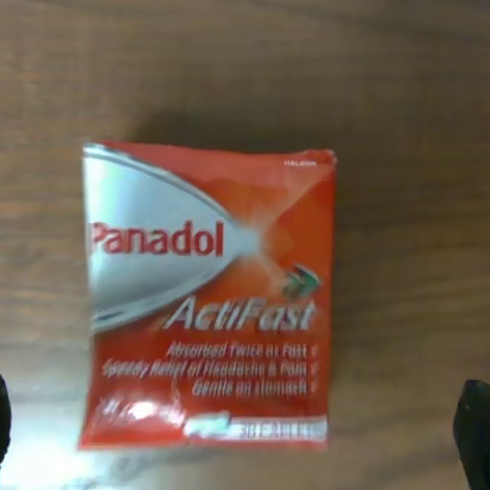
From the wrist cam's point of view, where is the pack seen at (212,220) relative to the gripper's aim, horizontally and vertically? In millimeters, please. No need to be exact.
It needs 5 mm left and 28 mm up.

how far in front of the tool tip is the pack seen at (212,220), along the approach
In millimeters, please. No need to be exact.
Approx. 41 mm.

